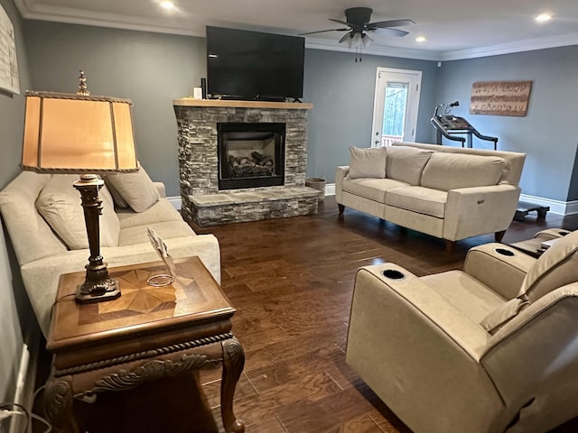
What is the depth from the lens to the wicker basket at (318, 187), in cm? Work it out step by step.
Edges: (319, 177), (319, 202)
Real size across the line of sight ≈ 34.8 cm
Apparent size = 202 − 177 = 25 px
Focal length ≈ 380 px
Distance = focal length × real size ÷ apparent size = 380 × 34.8 ÷ 25 = 529.0 cm
